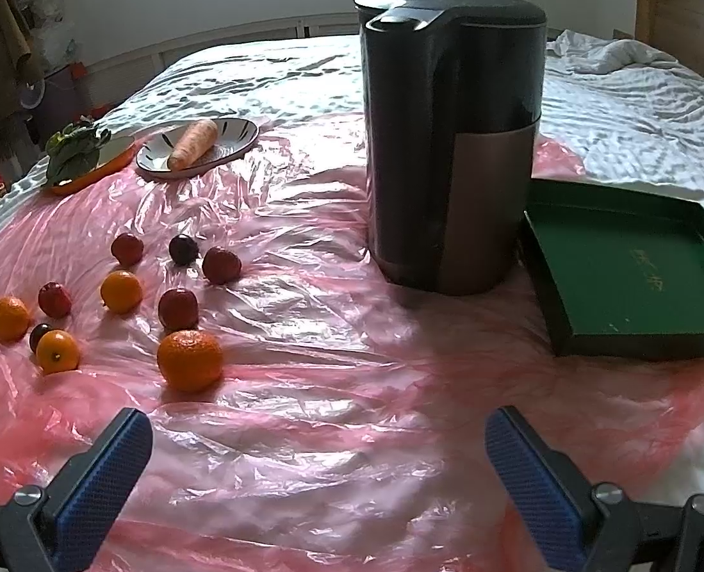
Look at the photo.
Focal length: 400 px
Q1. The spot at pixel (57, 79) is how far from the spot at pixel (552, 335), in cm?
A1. I get 240.3 cm.

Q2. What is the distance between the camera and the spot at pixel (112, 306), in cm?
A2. Estimated at 29.6 cm.

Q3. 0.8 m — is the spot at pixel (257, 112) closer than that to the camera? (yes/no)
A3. yes

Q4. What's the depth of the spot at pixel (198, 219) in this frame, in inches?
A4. 15.1 in, roughly.

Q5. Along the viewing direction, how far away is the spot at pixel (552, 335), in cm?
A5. Roughly 26.7 cm.

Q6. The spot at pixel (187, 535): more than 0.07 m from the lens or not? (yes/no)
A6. yes

